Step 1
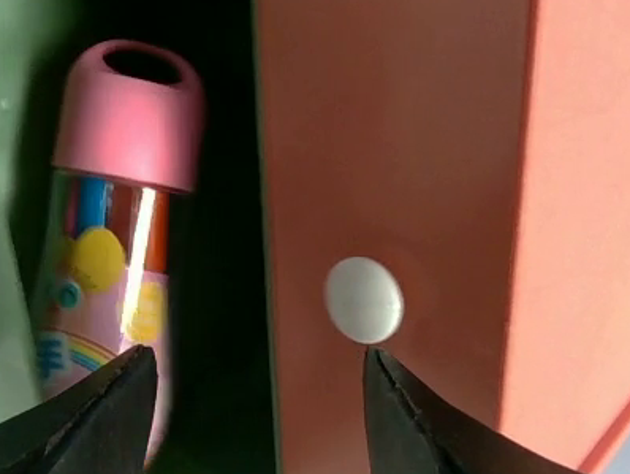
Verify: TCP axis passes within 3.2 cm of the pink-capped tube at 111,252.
no
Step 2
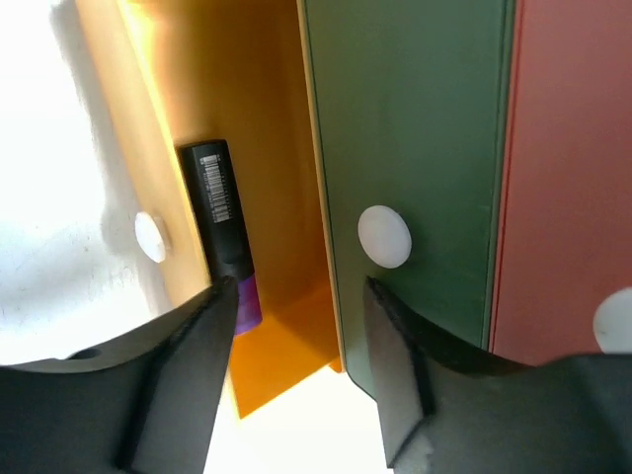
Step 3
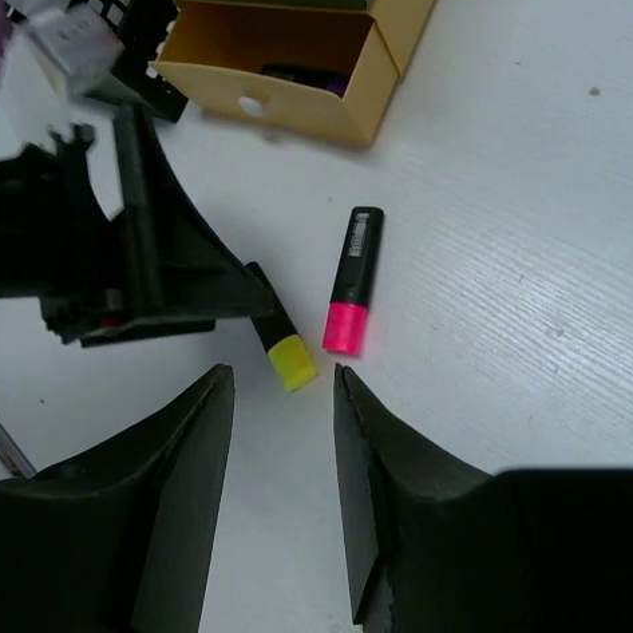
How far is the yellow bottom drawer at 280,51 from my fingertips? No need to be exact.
about 39 cm
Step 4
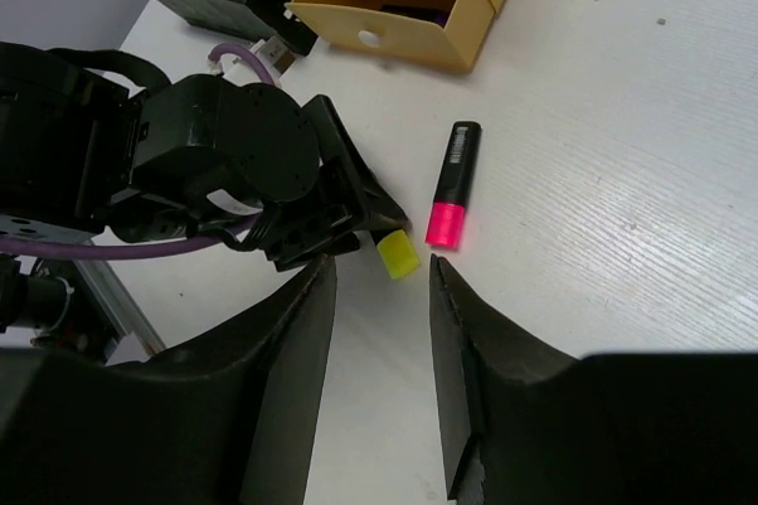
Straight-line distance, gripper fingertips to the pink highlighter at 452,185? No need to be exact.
about 25 cm
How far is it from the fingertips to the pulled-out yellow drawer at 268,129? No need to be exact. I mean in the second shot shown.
about 10 cm
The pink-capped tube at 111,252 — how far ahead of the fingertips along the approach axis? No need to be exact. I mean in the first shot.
about 5 cm
